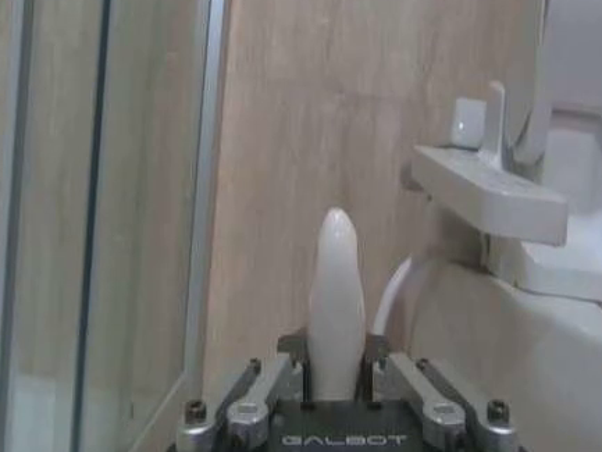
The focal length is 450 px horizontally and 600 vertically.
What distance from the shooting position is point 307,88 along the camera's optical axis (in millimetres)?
812

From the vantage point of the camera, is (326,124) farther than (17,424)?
Yes

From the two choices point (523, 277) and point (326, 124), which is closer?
point (523, 277)

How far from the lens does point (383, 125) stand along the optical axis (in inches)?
31.85

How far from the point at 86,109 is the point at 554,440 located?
462mm

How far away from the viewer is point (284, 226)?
81.8cm

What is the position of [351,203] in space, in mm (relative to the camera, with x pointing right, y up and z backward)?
(89, 30, -811)

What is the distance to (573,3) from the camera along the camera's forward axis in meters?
0.444

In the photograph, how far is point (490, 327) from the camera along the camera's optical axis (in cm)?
44.6

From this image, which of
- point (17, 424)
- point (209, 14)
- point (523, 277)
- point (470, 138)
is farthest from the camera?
point (209, 14)

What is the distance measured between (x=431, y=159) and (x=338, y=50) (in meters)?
0.374

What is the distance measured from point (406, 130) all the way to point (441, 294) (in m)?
0.322

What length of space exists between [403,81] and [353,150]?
0.130m

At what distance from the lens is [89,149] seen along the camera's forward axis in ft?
1.453

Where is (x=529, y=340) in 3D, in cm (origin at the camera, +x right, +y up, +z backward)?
(19.8, -7.4, -39.0)

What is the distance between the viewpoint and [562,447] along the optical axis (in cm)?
34.4

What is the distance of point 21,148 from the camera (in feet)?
1.266

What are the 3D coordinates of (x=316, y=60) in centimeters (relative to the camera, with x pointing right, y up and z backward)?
(2.7, 22.3, -80.9)

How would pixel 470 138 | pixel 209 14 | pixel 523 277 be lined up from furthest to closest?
pixel 209 14 > pixel 470 138 > pixel 523 277

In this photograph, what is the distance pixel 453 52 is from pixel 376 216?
26.1cm

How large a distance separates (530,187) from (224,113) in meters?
0.581

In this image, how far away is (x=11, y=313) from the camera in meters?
0.380
